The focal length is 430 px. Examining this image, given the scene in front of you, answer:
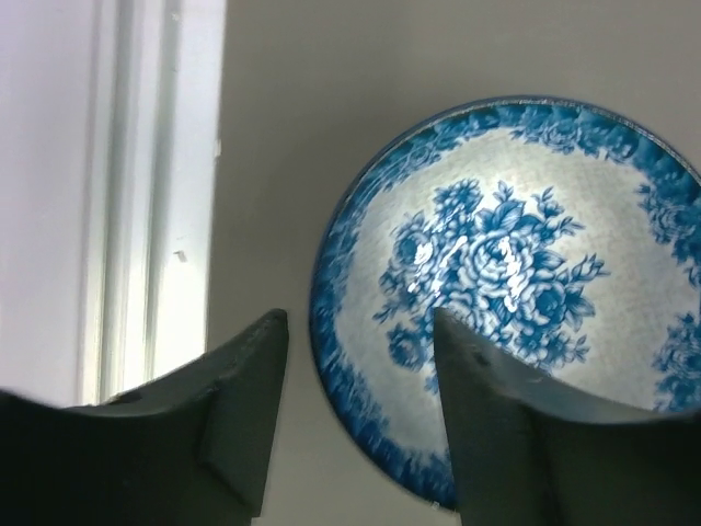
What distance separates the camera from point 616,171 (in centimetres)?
12.7

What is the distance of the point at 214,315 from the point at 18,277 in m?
0.08

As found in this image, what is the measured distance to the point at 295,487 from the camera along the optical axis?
0.18 meters

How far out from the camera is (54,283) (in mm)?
184

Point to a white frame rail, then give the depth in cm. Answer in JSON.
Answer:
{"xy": [141, 197], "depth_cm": 18.6}

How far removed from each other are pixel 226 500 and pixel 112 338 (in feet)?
0.44

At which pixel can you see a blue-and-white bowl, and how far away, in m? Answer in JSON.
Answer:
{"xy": [516, 274], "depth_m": 0.158}

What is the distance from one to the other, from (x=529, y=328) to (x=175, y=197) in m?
0.15

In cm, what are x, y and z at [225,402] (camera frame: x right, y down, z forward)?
(-2.6, 2.7, 8.3)

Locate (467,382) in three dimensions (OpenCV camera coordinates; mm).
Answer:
(26, 28, 99)

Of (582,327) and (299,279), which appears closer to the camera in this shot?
(582,327)

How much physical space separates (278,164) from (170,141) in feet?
0.17

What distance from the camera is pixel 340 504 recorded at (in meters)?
0.18

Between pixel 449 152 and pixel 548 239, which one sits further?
pixel 548 239

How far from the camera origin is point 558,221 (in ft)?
0.49

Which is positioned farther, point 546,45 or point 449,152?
point 546,45

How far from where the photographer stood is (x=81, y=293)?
7.52 inches

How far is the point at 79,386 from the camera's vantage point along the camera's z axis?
19.1 cm

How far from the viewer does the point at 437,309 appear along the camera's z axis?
14.7 centimetres
